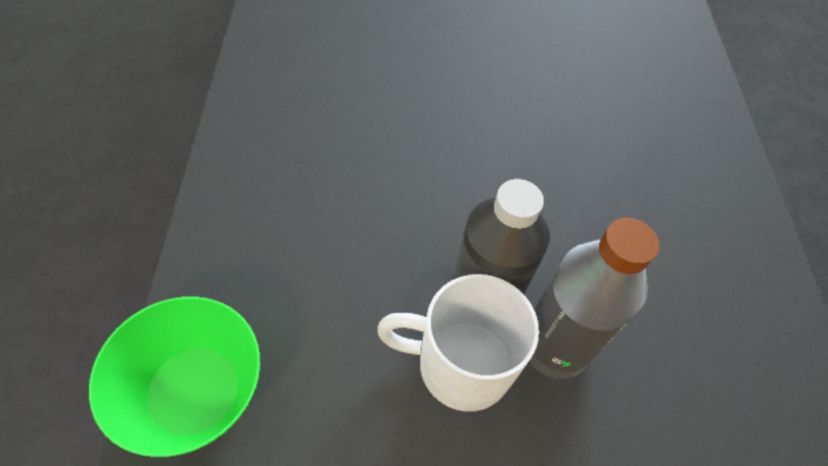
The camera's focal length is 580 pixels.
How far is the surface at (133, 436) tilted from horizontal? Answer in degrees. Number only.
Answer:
64
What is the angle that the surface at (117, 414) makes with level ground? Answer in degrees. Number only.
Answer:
63
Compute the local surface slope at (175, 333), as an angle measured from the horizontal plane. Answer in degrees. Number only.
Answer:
59
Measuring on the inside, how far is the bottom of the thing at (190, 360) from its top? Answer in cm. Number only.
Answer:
4.2
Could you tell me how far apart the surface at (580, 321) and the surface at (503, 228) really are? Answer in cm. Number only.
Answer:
7.6
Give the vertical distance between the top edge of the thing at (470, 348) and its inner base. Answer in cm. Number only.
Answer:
7.5
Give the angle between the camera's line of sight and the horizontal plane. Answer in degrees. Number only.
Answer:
58
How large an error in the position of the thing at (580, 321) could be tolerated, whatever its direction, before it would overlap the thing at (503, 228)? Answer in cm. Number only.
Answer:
1.4
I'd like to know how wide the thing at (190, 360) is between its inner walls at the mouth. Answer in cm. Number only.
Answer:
10.5
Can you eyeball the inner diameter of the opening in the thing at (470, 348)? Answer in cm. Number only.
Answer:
6.9
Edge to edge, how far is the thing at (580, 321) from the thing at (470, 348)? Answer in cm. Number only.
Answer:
1.0
